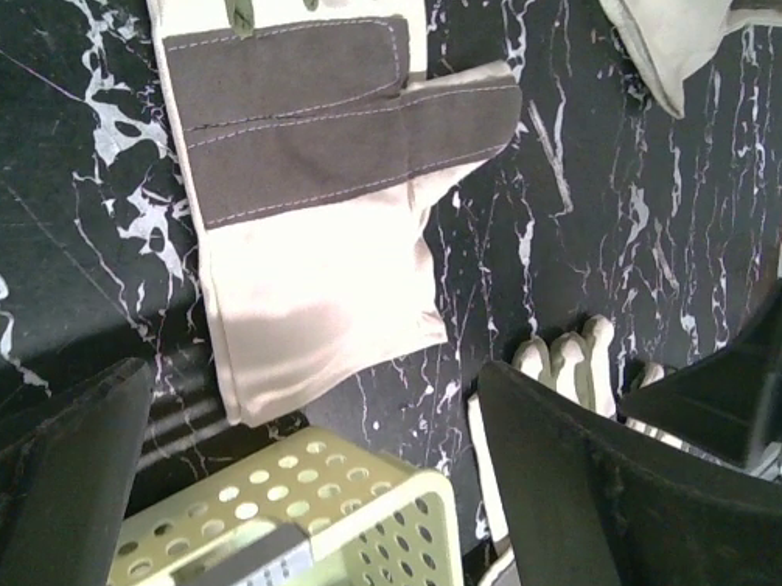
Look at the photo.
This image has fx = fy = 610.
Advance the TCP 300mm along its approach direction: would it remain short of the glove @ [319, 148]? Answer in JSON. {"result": false}
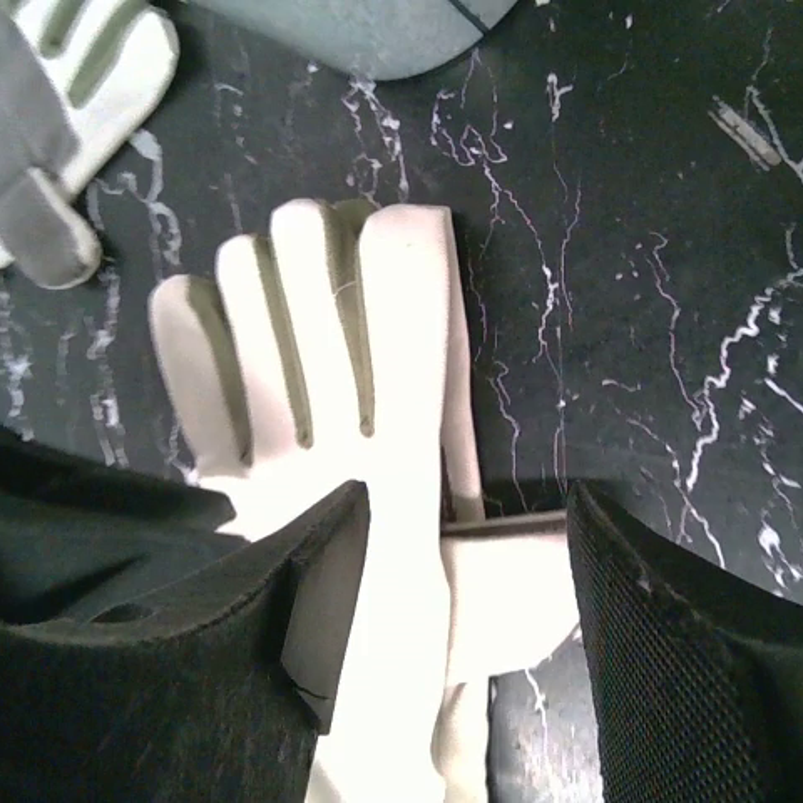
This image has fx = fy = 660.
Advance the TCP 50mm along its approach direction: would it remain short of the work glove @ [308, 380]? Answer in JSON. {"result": true}
